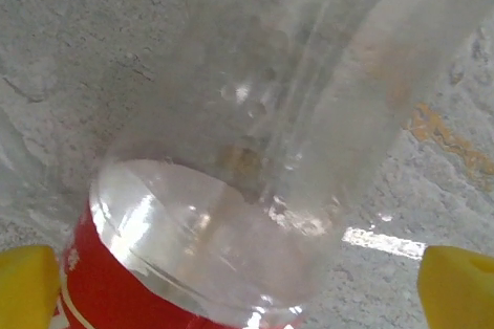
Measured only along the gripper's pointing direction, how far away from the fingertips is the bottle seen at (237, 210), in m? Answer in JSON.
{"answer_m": 0.037}
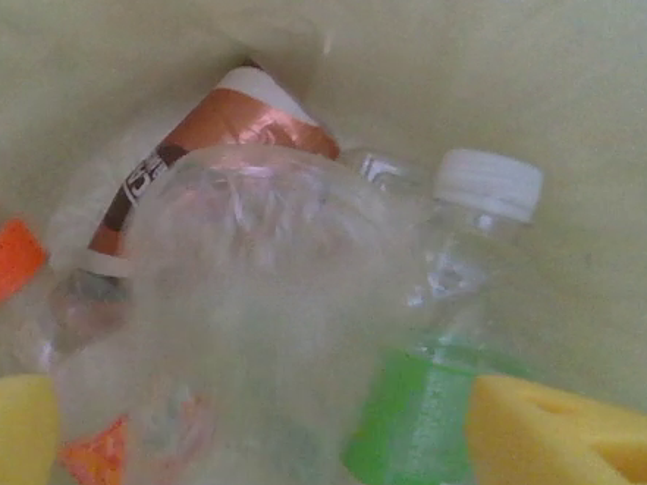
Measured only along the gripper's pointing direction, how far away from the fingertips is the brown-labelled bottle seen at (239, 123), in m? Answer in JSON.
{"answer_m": 0.131}
